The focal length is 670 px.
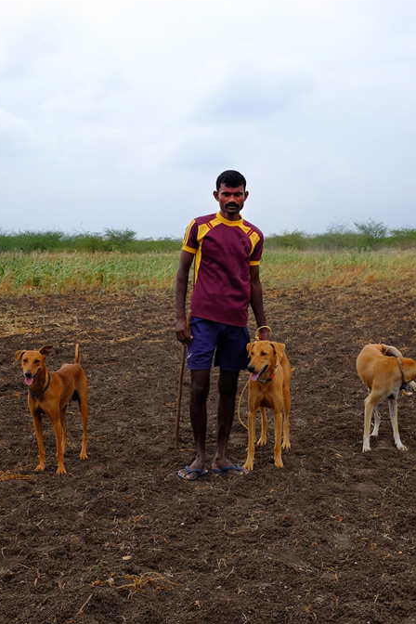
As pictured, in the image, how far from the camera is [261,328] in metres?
4.90

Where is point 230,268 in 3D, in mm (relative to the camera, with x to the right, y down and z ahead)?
(156, -297, 4573)

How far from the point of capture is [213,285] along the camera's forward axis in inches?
181

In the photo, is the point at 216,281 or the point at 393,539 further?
the point at 216,281

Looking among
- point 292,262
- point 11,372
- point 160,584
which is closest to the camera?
point 160,584

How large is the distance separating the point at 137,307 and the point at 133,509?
28.7 feet

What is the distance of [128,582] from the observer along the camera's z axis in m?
3.23

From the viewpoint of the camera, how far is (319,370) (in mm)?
8154

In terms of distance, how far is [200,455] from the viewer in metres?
4.67

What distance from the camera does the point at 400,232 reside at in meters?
45.1

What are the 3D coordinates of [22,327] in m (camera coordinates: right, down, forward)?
(-2.89, 0.24, 10.44)

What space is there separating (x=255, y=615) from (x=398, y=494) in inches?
68.4

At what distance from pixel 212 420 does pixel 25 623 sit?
3.51 metres

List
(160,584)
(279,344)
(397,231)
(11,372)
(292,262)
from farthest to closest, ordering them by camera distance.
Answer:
1. (397,231)
2. (292,262)
3. (11,372)
4. (279,344)
5. (160,584)

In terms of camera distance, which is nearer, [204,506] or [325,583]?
[325,583]

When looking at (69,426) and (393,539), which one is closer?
(393,539)

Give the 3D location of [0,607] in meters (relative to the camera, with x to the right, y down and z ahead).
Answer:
(-0.93, 1.32, 3.05)

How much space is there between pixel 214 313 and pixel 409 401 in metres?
3.07

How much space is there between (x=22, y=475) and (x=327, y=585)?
2.36m

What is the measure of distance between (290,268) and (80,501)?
16.9m

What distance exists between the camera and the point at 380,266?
21.4 metres

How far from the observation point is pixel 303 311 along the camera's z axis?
12.8 metres

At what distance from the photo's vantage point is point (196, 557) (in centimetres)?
351
